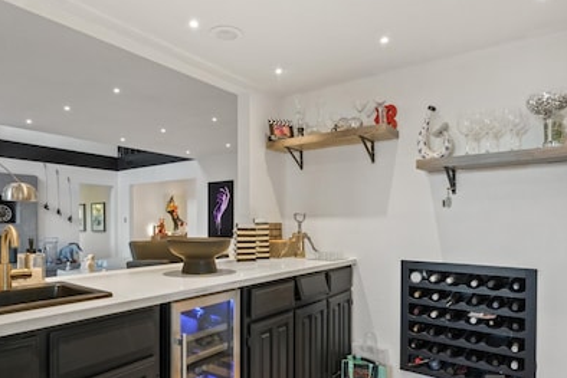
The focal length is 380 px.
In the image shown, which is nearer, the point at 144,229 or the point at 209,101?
the point at 209,101

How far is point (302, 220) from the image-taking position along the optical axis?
3150mm

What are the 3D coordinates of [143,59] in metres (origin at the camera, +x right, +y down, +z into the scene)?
(-1.02, -0.93, 2.92)

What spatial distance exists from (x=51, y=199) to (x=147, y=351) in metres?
7.76

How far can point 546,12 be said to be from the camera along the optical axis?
2.10 m

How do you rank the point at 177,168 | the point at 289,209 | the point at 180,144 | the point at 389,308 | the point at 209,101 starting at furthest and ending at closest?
the point at 177,168, the point at 180,144, the point at 209,101, the point at 289,209, the point at 389,308

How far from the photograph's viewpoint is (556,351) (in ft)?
6.82

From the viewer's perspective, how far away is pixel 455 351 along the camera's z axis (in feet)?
7.67

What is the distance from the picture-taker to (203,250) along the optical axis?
6.90 feet

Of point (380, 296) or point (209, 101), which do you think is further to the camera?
point (209, 101)

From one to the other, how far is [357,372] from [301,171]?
1.66 m

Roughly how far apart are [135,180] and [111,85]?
6.13m

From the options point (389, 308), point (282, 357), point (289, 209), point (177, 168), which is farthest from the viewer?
point (177, 168)

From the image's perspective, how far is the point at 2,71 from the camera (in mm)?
3339

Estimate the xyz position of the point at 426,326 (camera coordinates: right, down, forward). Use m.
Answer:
(0.99, 0.96, 2.49)

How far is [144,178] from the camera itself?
30.3ft

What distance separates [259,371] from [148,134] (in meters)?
4.47

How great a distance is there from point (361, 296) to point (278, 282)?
95 centimetres

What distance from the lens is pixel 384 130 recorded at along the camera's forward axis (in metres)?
2.63

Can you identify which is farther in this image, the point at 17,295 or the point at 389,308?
the point at 389,308

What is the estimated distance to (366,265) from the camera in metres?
2.83

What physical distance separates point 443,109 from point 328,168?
95cm

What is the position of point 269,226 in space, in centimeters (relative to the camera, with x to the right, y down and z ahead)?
(-11, 32, 309)
